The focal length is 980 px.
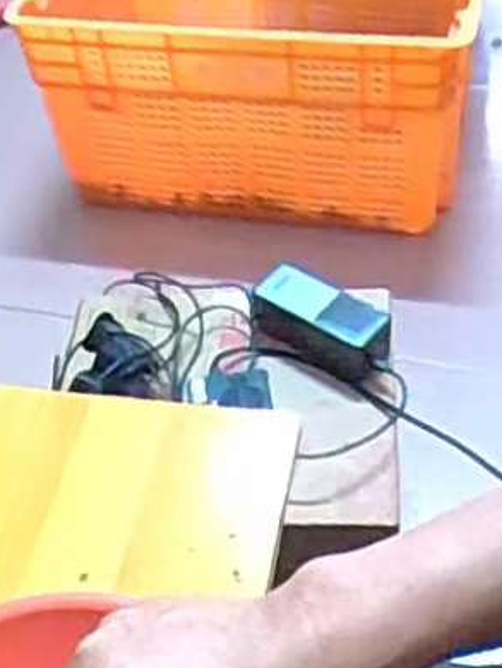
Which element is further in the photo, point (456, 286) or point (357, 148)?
point (456, 286)

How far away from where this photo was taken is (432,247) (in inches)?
55.80

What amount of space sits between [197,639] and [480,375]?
89.2cm

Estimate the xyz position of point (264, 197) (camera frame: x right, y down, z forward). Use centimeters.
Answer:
(1.9, -18.4, 134.2)

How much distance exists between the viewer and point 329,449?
808mm

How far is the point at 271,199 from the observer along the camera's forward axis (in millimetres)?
1339

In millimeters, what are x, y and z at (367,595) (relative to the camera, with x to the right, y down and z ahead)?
(44, 98, 363)

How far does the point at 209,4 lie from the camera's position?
164.5 centimetres

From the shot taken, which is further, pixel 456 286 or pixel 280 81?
pixel 456 286

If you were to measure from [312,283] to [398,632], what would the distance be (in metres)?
0.566

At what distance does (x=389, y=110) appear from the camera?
3.869 ft

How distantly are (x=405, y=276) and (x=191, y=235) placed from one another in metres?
0.325

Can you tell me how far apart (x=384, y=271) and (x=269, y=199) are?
22.7cm

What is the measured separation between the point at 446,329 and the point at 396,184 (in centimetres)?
20.5

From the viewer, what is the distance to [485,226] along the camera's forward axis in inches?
56.24

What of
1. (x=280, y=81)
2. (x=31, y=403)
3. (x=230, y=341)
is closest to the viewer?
(x=31, y=403)

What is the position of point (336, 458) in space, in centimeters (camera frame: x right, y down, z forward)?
(7.1, 10.3, 80.7)

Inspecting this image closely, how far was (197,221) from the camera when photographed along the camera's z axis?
143.0 centimetres

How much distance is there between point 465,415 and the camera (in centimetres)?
121.8

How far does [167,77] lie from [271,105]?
138mm

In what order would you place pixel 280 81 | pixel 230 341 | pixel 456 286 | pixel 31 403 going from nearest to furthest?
pixel 31 403 → pixel 230 341 → pixel 280 81 → pixel 456 286

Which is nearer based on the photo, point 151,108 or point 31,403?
point 31,403

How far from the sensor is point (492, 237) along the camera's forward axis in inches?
57.15
